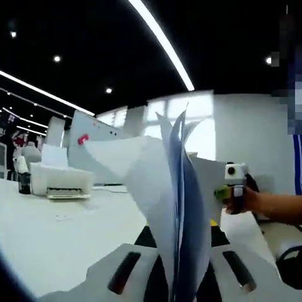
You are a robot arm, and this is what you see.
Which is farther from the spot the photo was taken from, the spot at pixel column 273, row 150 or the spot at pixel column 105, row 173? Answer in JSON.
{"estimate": "spot at pixel column 273, row 150"}

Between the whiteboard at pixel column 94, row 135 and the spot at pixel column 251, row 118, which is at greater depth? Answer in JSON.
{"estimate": "spot at pixel column 251, row 118"}

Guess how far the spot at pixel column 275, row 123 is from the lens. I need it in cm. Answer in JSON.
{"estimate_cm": 161}

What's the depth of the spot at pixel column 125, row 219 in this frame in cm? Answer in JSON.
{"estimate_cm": 46}

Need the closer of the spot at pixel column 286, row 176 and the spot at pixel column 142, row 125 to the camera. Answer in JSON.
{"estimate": "spot at pixel column 286, row 176"}

